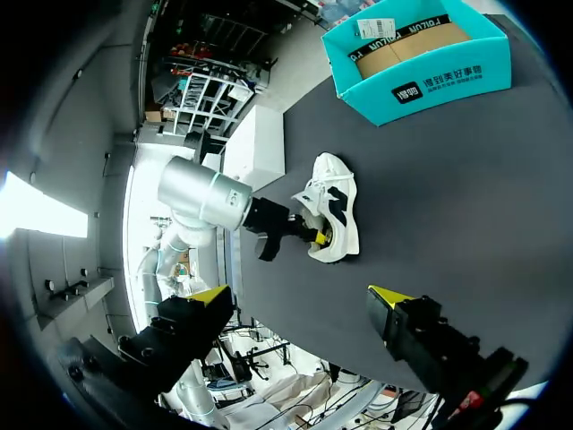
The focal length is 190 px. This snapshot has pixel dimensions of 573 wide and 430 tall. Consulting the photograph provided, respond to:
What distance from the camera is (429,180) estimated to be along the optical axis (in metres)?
0.314

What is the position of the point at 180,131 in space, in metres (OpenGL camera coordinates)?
(-3.233, 2.414, -3.910)

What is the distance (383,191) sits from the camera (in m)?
0.401

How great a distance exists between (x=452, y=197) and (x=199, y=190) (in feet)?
1.548

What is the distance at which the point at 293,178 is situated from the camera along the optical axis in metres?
0.672

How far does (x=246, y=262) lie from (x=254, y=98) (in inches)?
136.62

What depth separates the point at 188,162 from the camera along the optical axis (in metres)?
0.293

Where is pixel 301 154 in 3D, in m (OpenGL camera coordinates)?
(0.005, 0.235, -0.641)

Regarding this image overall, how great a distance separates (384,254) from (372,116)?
322 millimetres

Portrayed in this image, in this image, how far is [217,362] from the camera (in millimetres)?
3237

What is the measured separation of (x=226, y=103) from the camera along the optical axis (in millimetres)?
3586

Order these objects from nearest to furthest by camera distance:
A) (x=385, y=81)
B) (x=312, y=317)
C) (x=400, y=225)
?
1. (x=385, y=81)
2. (x=400, y=225)
3. (x=312, y=317)

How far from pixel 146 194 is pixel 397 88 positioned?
5091 millimetres

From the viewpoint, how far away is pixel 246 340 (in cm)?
287.4

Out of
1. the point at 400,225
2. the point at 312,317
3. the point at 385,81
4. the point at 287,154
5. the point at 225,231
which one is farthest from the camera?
the point at 225,231

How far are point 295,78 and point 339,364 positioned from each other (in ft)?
9.595

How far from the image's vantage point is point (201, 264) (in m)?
2.137

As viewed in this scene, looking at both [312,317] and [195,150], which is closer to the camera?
[312,317]

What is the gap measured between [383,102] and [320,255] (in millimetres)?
369

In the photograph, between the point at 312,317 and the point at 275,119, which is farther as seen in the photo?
the point at 275,119

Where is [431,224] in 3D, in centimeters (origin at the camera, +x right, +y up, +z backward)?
(26.4, -0.8, -31.0)

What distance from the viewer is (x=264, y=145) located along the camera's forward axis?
65.7cm

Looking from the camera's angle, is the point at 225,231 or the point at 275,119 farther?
the point at 225,231
